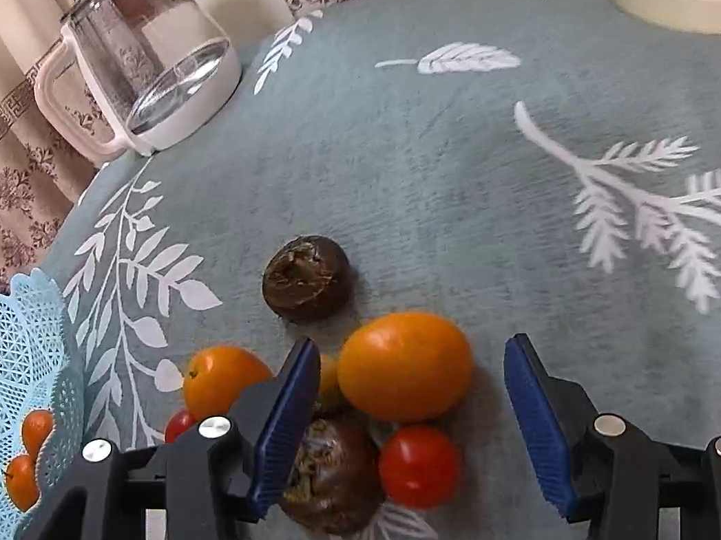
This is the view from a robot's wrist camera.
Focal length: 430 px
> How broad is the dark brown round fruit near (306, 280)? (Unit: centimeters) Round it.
Maybe 4 cm.
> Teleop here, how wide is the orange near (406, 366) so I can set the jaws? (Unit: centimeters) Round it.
The orange near (406, 366): about 4 cm.
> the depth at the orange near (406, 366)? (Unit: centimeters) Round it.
About 12 cm.
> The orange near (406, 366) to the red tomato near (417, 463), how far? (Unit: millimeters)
I'd say 30 mm.
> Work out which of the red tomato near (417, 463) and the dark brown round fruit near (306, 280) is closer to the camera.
The red tomato is nearer.
